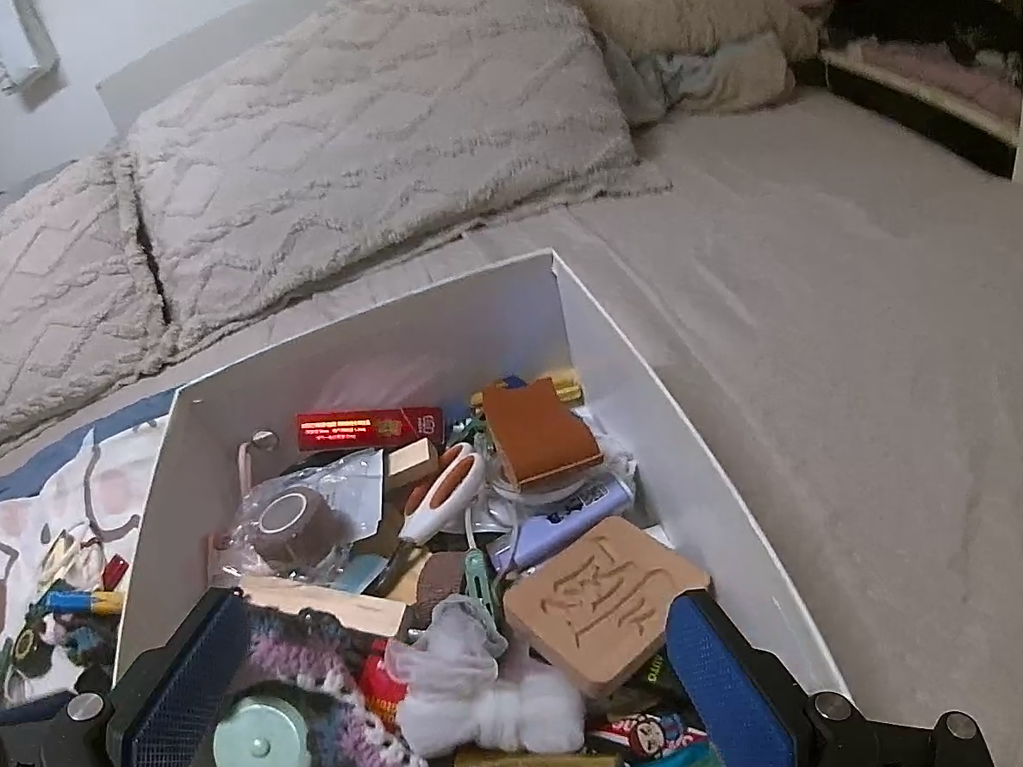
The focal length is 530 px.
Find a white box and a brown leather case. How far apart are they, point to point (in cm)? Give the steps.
White box: pixel (524, 317), depth ≈ 33.3 cm
Brown leather case: pixel (543, 441), depth ≈ 25.5 cm
Difference across the image ≈ 8.0 cm
Depth difference = 33.3 - 25.5 = 7.8 cm
Straight-line distance = sqrt(difference across the image^2 + depth difference^2) = sqrt(8.0^2 + 7.8^2) = 11.2 cm
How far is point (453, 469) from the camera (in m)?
0.283
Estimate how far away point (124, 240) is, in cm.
59.8
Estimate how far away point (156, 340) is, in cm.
61.3
